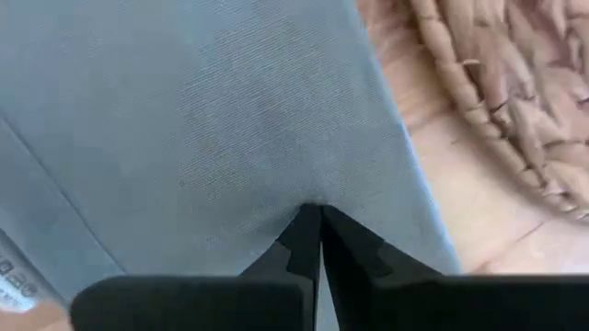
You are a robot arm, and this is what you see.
Q: Relative to the camera, is the spot at [557, 170] nearer than the spot at [142, 32]? (Y/N)
A: N
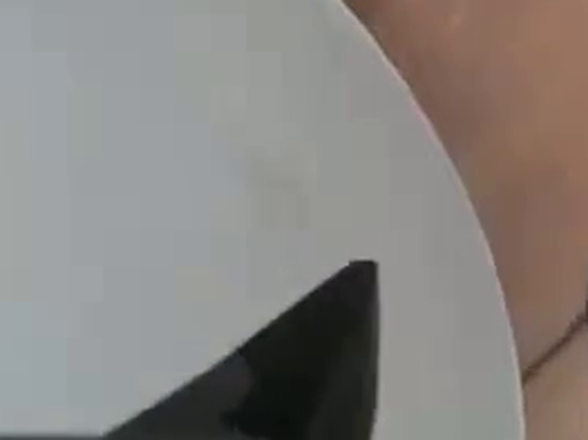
Q: Relative to the camera, is the spot at [200, 360] nearer than the spot at [475, 289]? (Y/N)
A: N
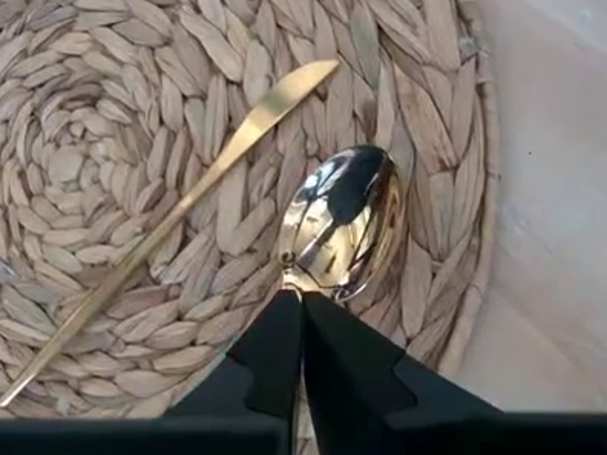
Q: Relative to the camera, is the spot at [65, 146] nearer than the spot at [275, 77]? (Y/N)
A: N
